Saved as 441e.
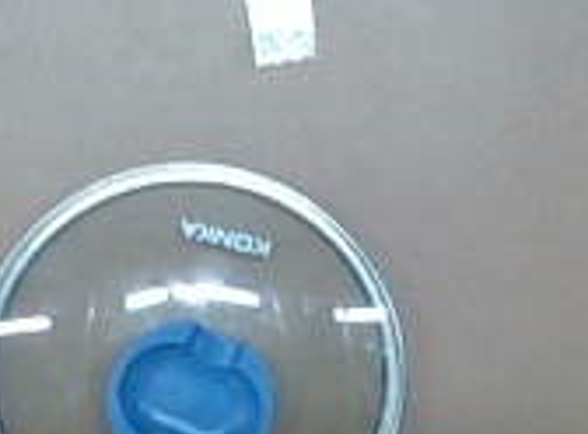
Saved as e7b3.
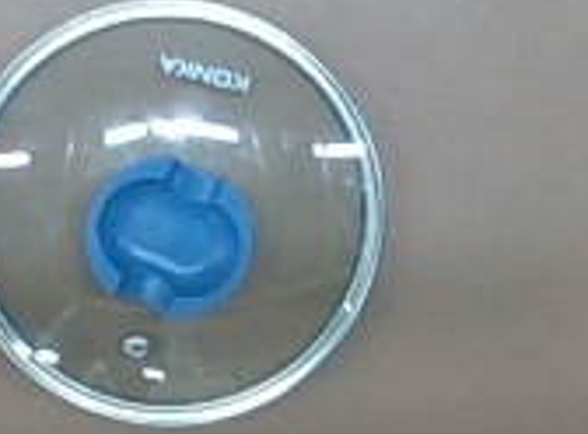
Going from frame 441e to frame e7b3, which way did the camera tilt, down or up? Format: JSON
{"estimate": "down"}
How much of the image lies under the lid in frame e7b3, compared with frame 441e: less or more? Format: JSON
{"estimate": "more"}
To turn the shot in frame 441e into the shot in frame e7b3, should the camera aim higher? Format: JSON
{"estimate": "no"}
